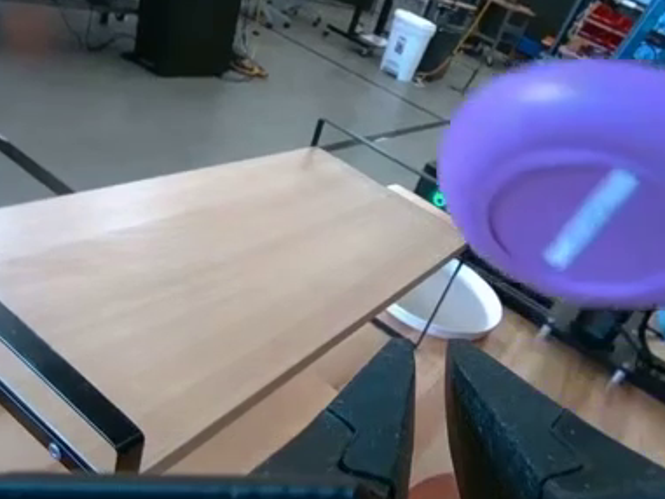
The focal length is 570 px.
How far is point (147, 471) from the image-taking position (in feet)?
0.78

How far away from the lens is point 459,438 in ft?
0.28

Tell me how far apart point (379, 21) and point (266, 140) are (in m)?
2.41

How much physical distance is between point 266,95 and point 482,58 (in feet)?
6.35

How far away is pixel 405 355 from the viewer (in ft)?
0.31

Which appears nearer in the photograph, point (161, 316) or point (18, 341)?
point (18, 341)

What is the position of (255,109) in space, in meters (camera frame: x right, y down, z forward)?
(-0.468, -0.872, 3.601)

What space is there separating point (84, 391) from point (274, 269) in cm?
18.5

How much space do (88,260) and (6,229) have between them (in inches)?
1.93

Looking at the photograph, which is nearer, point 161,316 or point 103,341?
point 103,341

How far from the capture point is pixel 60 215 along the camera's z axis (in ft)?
1.20

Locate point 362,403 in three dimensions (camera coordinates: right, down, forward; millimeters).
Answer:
(4, 21, 75)

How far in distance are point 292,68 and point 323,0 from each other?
0.97m

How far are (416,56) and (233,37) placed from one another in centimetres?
166.7

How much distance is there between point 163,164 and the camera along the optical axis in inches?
103.19

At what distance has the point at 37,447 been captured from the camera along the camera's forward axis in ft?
1.28

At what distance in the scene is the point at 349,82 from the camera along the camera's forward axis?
15.596 ft

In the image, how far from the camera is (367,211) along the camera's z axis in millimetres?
515

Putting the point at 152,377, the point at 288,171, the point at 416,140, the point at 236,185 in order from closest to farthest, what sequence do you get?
1. the point at 152,377
2. the point at 236,185
3. the point at 288,171
4. the point at 416,140

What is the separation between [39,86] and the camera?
2.86 meters

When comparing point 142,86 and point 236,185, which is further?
point 142,86

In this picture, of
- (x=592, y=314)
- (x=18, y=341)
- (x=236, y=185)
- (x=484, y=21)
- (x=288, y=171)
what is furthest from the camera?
(x=484, y=21)

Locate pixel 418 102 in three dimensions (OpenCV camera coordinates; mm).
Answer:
(713, -1215, 4658)
